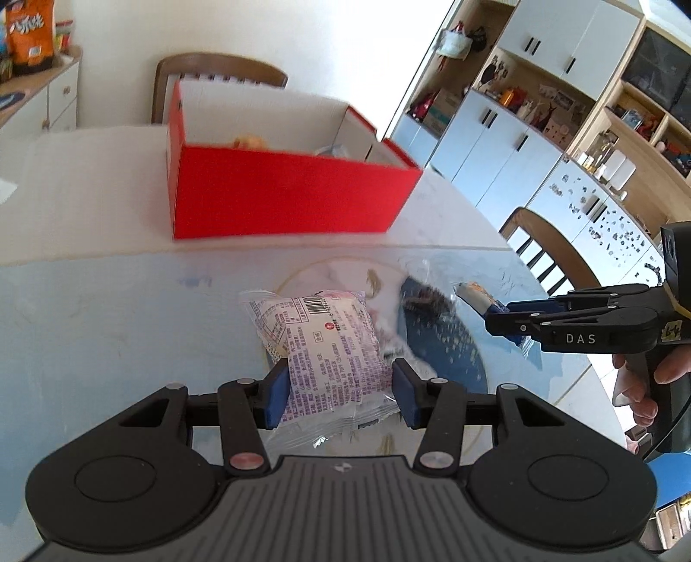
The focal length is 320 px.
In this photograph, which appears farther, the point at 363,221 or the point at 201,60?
the point at 201,60

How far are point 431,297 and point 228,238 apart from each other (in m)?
0.230

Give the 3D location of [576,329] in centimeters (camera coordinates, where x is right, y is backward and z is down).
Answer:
(14.6, -16.1, 2.6)

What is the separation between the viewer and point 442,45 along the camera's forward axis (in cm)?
221.0

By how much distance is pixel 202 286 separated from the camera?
274 millimetres

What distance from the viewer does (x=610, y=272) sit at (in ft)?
4.755

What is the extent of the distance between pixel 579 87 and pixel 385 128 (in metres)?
1.473

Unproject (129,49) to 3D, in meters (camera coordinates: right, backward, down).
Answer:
(-0.683, -0.649, -0.767)

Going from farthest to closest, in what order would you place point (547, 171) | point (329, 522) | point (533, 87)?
point (533, 87), point (547, 171), point (329, 522)

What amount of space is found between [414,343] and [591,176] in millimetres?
2041

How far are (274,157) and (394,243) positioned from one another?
224mm

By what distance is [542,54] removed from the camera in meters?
1.507

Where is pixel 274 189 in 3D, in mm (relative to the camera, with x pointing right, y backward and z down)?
(-65, -300, -95)

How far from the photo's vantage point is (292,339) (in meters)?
0.146

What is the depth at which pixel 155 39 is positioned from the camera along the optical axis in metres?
0.672

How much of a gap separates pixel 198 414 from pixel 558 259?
3.296 feet

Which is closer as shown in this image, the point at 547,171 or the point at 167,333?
the point at 167,333

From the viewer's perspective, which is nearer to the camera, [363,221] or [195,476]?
[195,476]

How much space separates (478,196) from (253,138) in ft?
7.583

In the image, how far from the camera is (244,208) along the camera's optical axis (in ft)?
0.993

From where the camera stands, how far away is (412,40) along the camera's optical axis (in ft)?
3.300

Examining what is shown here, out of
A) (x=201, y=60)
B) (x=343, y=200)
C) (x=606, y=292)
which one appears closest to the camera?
(x=606, y=292)

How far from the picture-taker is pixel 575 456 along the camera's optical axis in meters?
0.050
